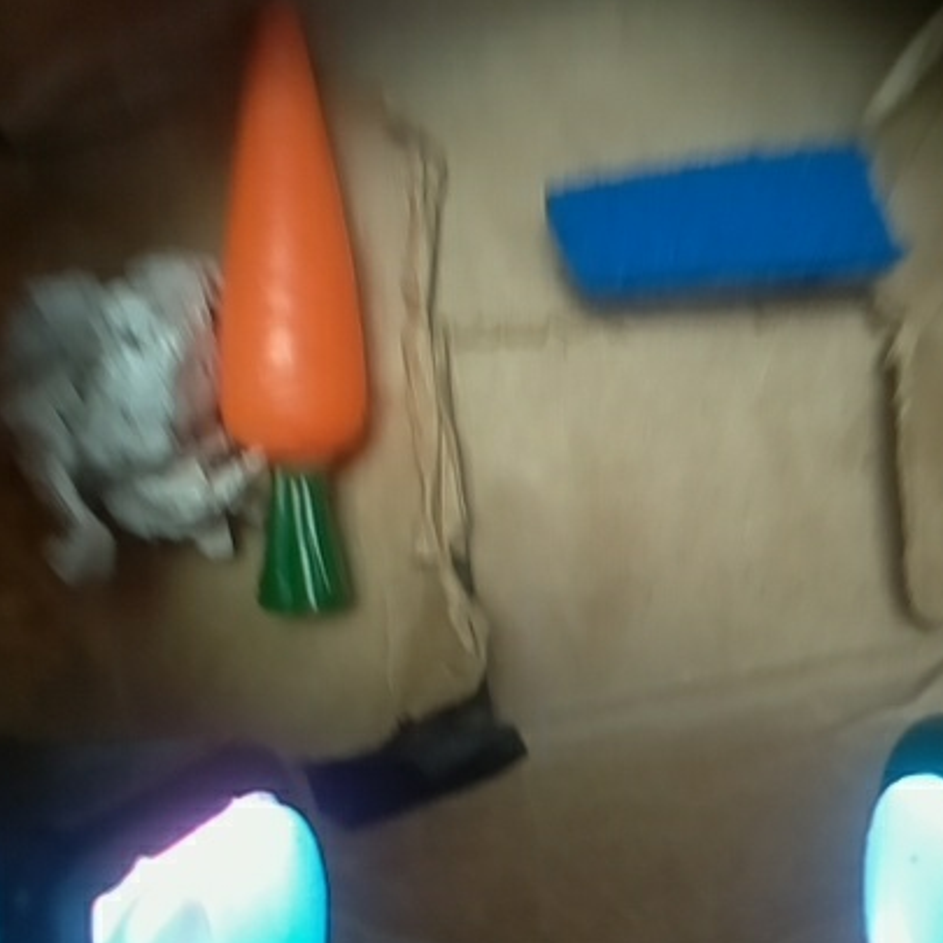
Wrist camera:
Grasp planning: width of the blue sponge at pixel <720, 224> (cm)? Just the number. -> 2.8
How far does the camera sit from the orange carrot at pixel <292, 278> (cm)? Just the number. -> 15.0
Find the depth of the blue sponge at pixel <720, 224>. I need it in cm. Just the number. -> 15.6
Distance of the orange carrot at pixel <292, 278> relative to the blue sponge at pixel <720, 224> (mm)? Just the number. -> 87
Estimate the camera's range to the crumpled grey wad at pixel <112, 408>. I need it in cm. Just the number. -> 13.7
